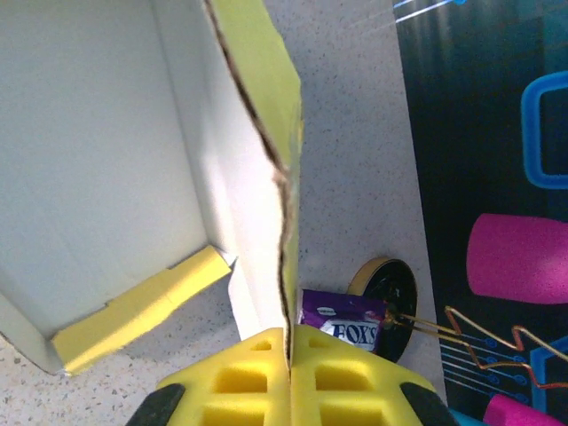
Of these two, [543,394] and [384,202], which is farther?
[543,394]

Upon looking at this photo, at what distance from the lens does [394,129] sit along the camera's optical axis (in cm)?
48.4

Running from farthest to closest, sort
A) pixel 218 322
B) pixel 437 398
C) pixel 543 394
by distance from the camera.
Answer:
pixel 543 394 → pixel 218 322 → pixel 437 398

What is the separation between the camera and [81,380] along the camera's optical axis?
0.245m

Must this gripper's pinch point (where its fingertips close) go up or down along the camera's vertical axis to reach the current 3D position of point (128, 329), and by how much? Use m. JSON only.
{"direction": "down", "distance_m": 0.044}

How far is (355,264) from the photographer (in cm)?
44.6

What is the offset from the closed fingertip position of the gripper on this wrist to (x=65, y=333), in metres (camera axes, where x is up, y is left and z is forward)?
(-0.042, 0.146, 0.133)

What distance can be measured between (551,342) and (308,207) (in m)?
0.410

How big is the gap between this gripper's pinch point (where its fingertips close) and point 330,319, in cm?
29.4

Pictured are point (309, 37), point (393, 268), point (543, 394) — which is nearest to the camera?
point (309, 37)

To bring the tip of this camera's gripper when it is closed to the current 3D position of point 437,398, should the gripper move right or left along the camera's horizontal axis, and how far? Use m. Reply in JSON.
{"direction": "right", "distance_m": 0.025}

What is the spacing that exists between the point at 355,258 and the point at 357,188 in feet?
0.293

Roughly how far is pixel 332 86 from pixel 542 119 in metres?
0.248

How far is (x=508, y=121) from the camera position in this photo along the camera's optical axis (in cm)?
42.3

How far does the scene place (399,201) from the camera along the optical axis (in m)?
0.505

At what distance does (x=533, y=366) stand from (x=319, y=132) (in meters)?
0.476

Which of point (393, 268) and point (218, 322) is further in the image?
point (393, 268)

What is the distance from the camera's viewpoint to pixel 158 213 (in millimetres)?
234

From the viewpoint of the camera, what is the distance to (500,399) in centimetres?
40.9

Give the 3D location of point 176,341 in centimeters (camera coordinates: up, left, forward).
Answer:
(-10.5, 9.2, 29.1)

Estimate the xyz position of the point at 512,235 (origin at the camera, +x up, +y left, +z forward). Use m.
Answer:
(-0.017, -0.205, 0.310)

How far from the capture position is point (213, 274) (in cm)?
26.5

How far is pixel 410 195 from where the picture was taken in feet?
1.714

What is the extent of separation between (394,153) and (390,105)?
0.215ft

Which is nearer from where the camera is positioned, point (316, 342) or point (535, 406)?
point (316, 342)

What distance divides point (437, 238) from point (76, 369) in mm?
503

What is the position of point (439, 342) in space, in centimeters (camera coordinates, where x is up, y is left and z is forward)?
(-22.6, -27.8, 62.2)
